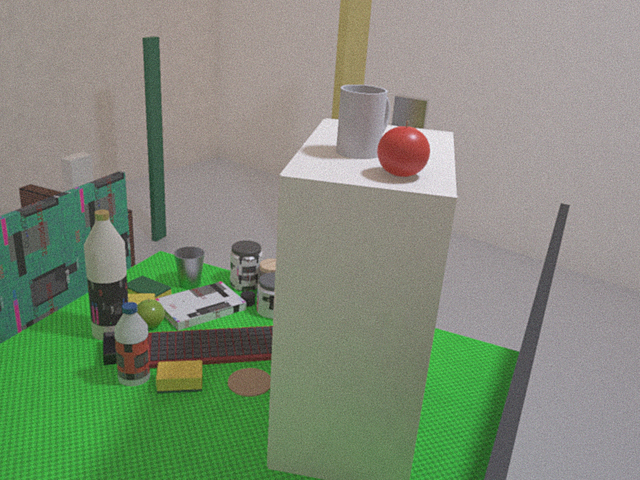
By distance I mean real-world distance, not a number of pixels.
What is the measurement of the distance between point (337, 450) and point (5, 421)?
2.134ft

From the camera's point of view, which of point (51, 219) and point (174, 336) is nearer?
point (174, 336)

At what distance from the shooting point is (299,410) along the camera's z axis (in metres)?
1.08

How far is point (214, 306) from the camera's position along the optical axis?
1607mm

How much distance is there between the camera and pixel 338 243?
3.080ft

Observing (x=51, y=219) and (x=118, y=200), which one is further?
(x=118, y=200)

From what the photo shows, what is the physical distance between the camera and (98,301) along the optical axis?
143.2 cm

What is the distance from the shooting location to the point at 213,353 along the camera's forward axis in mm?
1431

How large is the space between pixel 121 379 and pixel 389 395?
61.8 centimetres

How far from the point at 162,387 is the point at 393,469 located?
517mm

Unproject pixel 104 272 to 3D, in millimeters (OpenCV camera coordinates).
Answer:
(-485, 73, 1402)

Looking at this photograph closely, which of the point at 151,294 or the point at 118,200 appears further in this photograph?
the point at 118,200

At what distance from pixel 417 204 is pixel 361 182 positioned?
3.43 inches

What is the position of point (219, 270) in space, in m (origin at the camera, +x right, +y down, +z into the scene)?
(-0.296, 0.091, 1.840)

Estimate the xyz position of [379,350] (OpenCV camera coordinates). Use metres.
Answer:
(0.096, 0.178, 1.000)

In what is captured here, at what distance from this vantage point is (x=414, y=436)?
3.460 feet

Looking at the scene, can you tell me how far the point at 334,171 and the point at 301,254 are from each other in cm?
13.6

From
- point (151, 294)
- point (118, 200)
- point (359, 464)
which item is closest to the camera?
point (359, 464)

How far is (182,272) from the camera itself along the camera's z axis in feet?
5.58

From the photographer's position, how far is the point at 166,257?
189.7 centimetres

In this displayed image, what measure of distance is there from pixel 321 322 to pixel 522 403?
359mm

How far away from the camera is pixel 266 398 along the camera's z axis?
1.32 meters

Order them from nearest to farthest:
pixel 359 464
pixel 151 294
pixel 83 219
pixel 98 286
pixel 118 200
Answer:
pixel 359 464 → pixel 98 286 → pixel 151 294 → pixel 83 219 → pixel 118 200
